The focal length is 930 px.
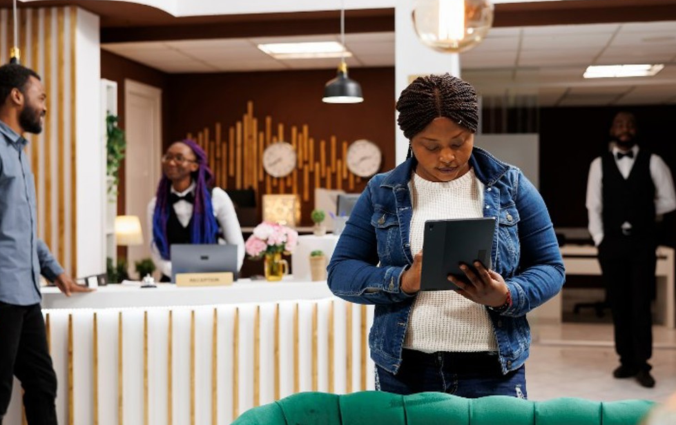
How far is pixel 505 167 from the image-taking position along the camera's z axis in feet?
7.52

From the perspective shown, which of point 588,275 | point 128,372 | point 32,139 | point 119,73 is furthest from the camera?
point 588,275

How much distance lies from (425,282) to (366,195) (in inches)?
14.3

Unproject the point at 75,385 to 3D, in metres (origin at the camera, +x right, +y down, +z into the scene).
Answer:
(-1.28, 0.84, 4.47)

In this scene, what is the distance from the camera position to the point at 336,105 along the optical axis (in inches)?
426

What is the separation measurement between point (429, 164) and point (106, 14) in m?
5.23

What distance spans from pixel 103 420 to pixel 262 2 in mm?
3312

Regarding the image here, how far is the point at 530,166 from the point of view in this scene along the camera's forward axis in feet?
31.4

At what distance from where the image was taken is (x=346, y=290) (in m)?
2.31

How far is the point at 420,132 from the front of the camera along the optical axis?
86.9 inches

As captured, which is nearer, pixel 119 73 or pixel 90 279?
pixel 90 279

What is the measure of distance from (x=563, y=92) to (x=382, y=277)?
1053cm

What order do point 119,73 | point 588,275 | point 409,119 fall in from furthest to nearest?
point 588,275
point 119,73
point 409,119

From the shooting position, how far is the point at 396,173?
234 centimetres

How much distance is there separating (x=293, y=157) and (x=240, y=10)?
4267mm

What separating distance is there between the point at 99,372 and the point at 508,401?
9.22 feet

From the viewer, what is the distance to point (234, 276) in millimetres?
4874

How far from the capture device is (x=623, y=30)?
769cm

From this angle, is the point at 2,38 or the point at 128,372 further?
the point at 2,38

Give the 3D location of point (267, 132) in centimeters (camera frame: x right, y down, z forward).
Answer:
(-83, -95, 1087)

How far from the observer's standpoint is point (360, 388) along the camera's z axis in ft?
15.8

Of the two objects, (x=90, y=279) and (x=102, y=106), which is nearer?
(x=90, y=279)

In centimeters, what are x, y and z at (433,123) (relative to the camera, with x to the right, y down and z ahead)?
(22, -21, 218)
